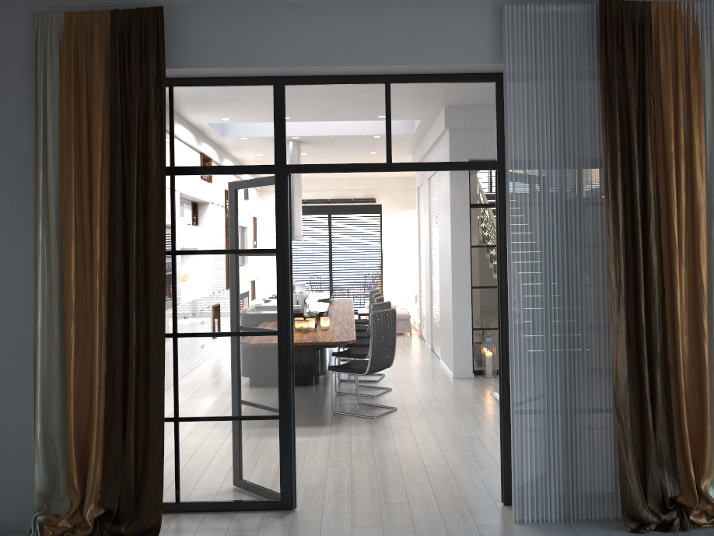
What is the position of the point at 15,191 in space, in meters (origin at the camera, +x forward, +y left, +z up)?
(4.06, 2.01, 0.45)

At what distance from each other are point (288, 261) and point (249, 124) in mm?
894

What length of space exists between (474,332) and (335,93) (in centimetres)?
509

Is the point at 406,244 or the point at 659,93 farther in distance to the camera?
the point at 406,244

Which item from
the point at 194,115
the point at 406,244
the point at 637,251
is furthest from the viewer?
the point at 406,244

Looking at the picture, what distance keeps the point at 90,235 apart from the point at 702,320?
356 centimetres

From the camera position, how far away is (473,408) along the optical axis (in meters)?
6.97

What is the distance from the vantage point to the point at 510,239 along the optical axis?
13.3 ft

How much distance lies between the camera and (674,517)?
396cm

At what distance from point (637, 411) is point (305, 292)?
6.29 m

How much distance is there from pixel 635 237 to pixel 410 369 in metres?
5.58

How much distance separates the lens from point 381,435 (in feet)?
19.8

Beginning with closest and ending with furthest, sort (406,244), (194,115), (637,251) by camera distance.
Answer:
(637,251) < (194,115) < (406,244)

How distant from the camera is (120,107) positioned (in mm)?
3954

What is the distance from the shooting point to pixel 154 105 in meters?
3.93

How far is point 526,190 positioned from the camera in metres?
4.04

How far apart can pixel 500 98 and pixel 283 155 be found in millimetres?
1404

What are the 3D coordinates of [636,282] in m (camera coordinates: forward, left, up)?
(3.96, -1.60, -0.08)

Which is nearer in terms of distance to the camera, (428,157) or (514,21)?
(514,21)

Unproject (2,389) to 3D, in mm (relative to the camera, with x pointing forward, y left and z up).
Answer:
(4088, 2086, -714)

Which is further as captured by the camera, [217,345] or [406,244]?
[406,244]

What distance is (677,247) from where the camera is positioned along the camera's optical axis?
397 centimetres

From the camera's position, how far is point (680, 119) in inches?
157
